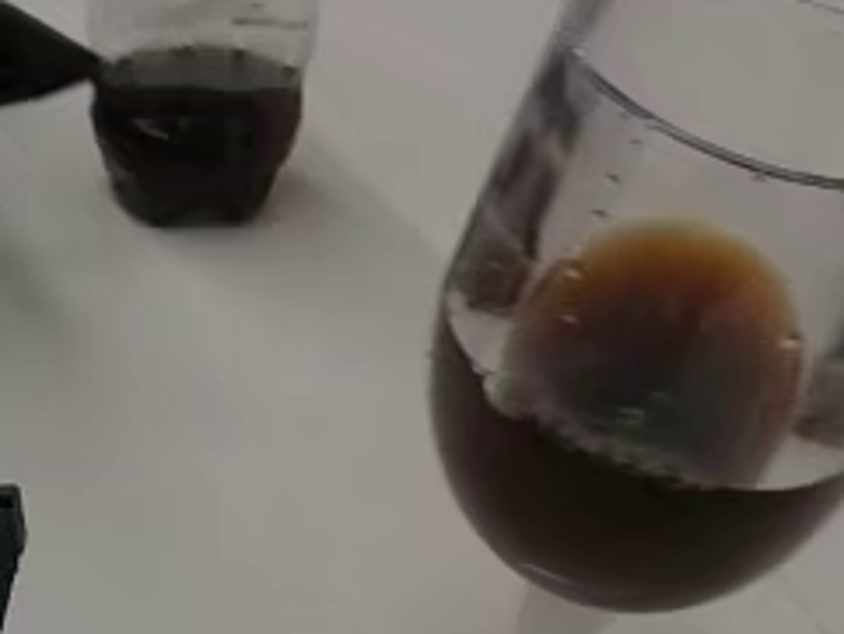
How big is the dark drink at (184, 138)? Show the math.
Actual size ~ 5.6 cm
Opposite edges: (99, 138), (292, 138)
Size in the image = 292 - 99 = 193 px
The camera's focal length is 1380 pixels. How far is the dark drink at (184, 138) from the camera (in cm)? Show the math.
Depth = focal length * actual size / size in the image = 1380 * 5.6 / 193 = 40.0 cm
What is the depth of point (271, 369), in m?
0.381
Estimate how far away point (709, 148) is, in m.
0.164
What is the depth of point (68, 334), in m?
0.379
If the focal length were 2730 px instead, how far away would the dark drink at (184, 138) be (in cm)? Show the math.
Depth = focal length * actual size / size in the image = 2730 * 5.6 / 193 = 79.2 cm
